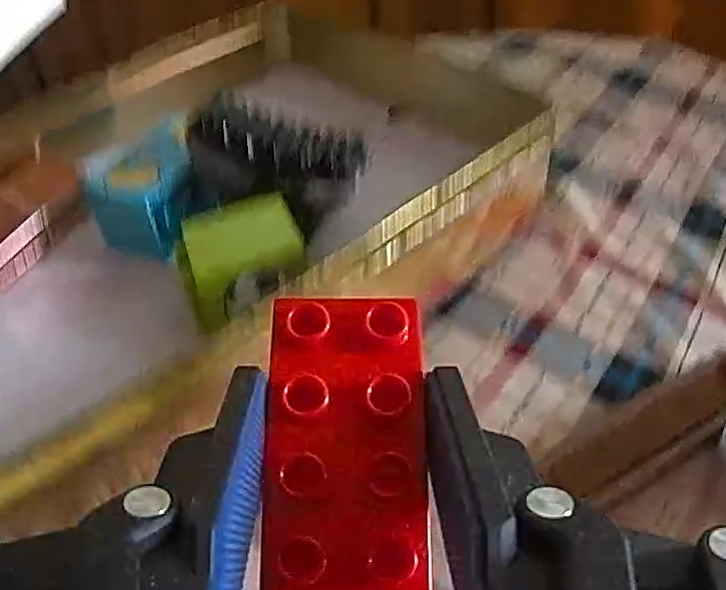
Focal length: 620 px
the spot at pixel x=225, y=585 distance from lens (m):
0.07
the spot at pixel x=54, y=100 z distance from camera (m):
0.27
line length the spot at pixel x=54, y=100 to the spot at pixel x=229, y=482 (m):
0.26
